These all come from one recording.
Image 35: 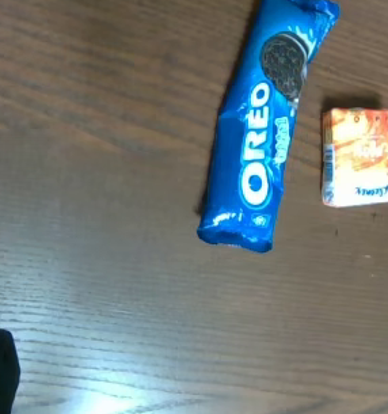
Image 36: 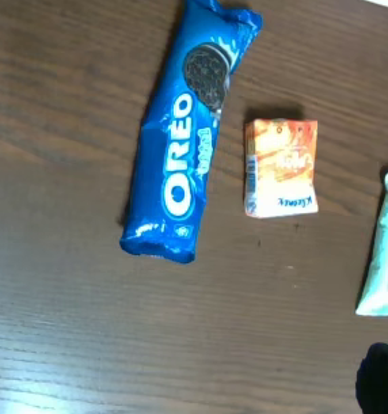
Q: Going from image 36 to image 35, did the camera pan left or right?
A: left
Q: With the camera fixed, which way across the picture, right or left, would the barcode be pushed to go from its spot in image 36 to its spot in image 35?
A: right
